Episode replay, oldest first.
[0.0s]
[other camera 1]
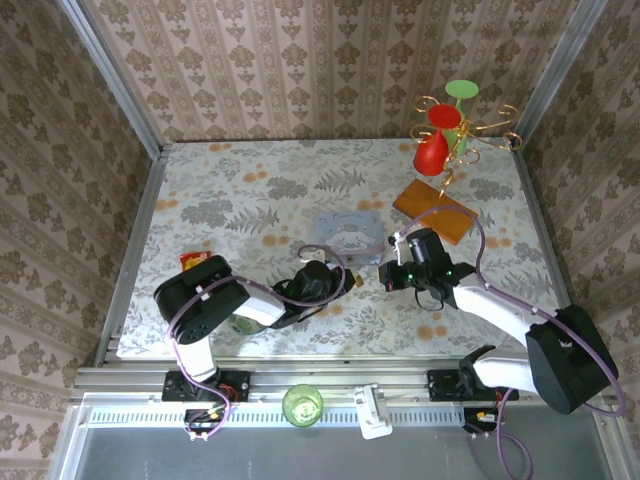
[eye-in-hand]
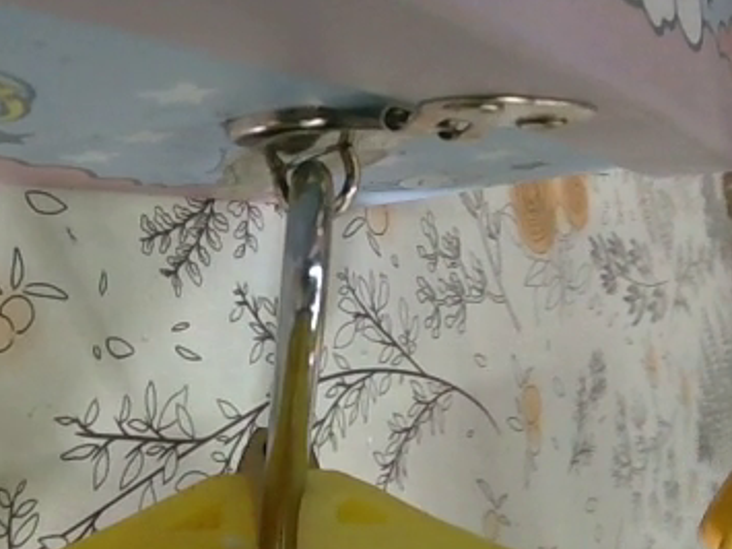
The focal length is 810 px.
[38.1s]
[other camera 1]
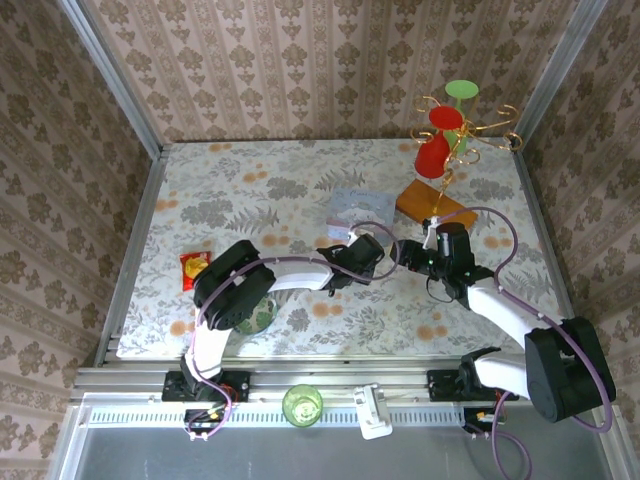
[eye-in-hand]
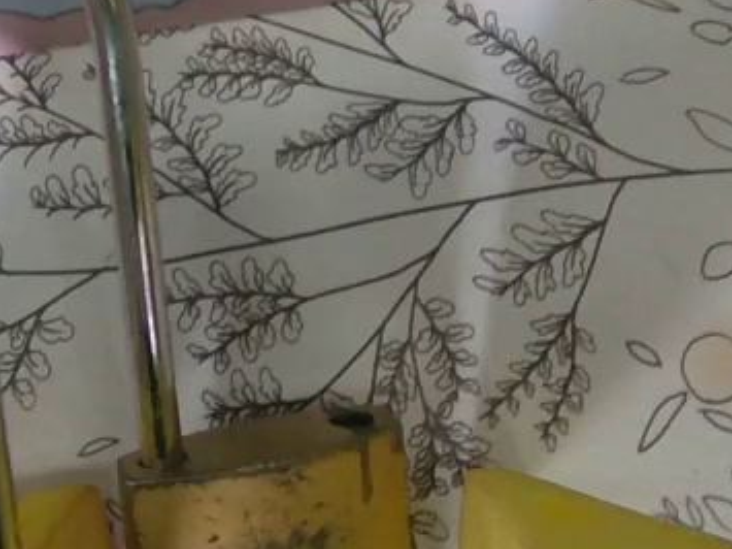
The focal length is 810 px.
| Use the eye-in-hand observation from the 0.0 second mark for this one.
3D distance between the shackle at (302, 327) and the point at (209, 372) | 6 cm |
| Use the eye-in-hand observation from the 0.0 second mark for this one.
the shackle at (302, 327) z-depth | 8 cm |
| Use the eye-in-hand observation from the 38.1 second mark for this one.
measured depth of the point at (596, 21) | 11 cm |
